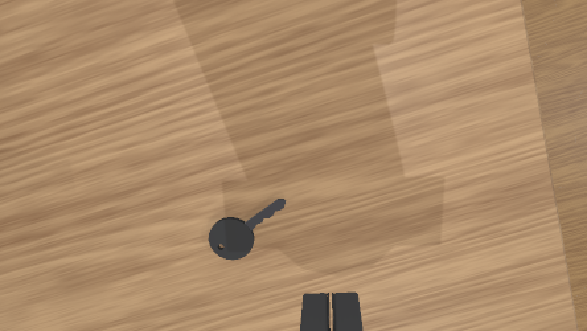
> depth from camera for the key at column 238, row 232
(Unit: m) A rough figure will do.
0.24 m
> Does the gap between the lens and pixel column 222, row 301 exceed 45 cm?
No
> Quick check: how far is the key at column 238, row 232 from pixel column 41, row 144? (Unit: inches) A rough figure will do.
5 in
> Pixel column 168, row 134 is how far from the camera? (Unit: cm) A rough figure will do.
23 cm
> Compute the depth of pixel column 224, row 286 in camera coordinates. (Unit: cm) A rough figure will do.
25 cm
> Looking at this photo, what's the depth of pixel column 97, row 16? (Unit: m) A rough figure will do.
0.21 m
